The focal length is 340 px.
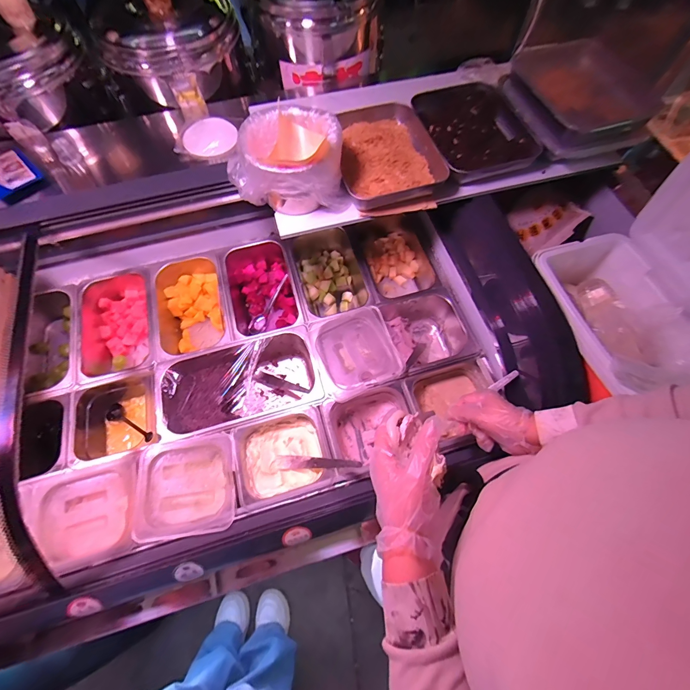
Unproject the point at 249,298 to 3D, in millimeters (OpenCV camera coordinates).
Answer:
(-243, -118, 858)

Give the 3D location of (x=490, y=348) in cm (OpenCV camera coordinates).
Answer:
(30.8, 0.8, 71.3)

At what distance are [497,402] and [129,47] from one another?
3.324ft

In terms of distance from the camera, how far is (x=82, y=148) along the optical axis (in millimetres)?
884

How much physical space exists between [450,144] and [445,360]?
462 millimetres

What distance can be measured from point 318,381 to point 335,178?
0.382 metres

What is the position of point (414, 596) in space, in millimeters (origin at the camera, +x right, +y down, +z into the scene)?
(66, 239, 319)

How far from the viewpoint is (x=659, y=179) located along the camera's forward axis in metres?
0.834

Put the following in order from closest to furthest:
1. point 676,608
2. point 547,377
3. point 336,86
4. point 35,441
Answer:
1. point 676,608
2. point 547,377
3. point 35,441
4. point 336,86

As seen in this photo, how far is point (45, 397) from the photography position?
0.683m

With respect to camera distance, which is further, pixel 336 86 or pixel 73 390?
pixel 336 86

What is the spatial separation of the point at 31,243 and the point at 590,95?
1.203m

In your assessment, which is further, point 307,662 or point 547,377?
point 307,662

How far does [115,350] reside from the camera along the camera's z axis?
794mm

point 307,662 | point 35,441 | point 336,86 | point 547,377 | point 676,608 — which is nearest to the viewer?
point 676,608

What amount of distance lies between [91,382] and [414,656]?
739 millimetres

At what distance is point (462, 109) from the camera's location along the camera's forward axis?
73.9 cm

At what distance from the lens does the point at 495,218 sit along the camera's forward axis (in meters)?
0.681

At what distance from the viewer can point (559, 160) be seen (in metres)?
0.706

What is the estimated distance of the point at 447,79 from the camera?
0.807 metres

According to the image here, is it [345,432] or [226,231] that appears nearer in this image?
[345,432]

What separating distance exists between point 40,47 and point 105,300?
550 mm

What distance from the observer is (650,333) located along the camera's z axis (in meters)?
0.639
